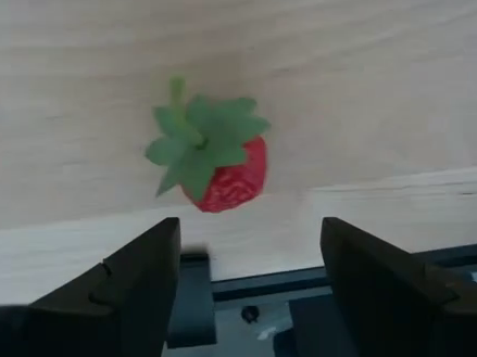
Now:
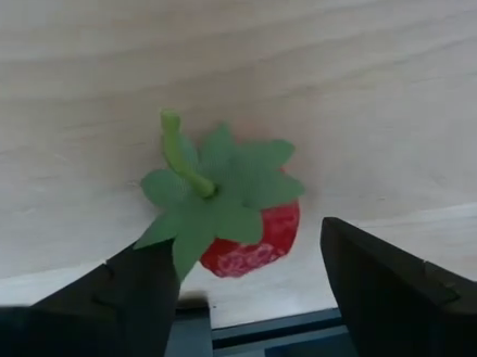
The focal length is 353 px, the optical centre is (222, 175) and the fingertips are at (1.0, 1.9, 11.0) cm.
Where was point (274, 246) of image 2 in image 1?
[246, 184]
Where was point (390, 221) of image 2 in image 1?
[359, 186]
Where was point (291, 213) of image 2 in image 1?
[258, 150]
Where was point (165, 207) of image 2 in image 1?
[169, 164]
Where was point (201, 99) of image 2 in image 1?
[203, 76]
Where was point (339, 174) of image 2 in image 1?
[312, 142]
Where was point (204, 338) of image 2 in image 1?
[205, 290]
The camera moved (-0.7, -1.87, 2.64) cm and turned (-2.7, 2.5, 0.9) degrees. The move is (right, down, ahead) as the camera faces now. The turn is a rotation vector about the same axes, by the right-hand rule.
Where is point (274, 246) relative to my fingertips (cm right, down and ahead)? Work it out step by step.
Same point in image 1: (246, 184)
Lens distortion: small
With the camera's turn undone = (246, 184) rotated by (2.7, -2.5, -0.9) degrees = (231, 167)
Shift in y = 167 - 246 = -79 px
Pixels from centre = 167 - 175 = -8 px
Depth = (focal length * move down - pixels from centre * move ahead) / shift = (353 * (-1.87) - (-8) * 2.64) / (-79) = (-660.11 - (-21.12)) / (-79) = -638.99 / (-79) = 8.1 cm
Right of the camera = (x - centre x) * depth / focal length = (274 - 222) * 8.1 / 353 = 1.2 cm
Down from the camera = (y - centre y) * depth / focal length = (246 - 175) * 8.1 / 353 = 1.6 cm
From the fingertips = (right, down, depth) - fingertips = (1.2, 1.6, 8.1) - (1.0, 1.9, 11.0) = (0.2, -0.3, -2.9) cm
If I closed now, would that point be between the fingertips? maybe
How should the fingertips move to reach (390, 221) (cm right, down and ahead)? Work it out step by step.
Same point in image 1: (359, 186)
Lens distortion: small
With the camera's turn undone = (359, 186) rotated by (2.7, -2.5, -0.9) degrees = (342, 167)
Shift in y = 167 - 221 = -54 px
Pixels from centre = 167 - 175 = -8 px
Depth = (focal length * move down - pixels from centre * move ahead) / shift = (353 * (-1.87) - (-8) * 2.64) / (-54) = (-660.11 - (-21.12)) / (-54) = -638.99 / (-54) = 11.8 cm
Right of the camera = (x - centre x) * depth / focal length = (390 - 222) * 11.8 / 353 = 5.6 cm
Down from the camera = (y - centre y) * depth / focal length = (221 - 175) * 11.8 / 353 = 1.5 cm
From the fingertips = (right, down, depth) - fingertips = (5.6, 1.5, 11.8) - (1.0, 1.9, 11.0) = (4.6, -0.4, 0.8) cm
If I closed now, would that point be between the fingertips? maybe
